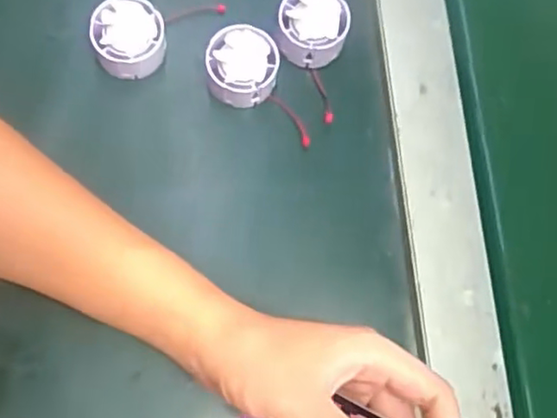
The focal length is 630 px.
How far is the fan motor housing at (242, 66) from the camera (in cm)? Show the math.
Endpoints: (242, 24), (242, 109)
Actual span ~ 5.6 cm
Span in the image = 109 - 24 = 85 px
Distance = focal length * actual span / span in the image = 630 * 5.6 / 85 = 41.5 cm
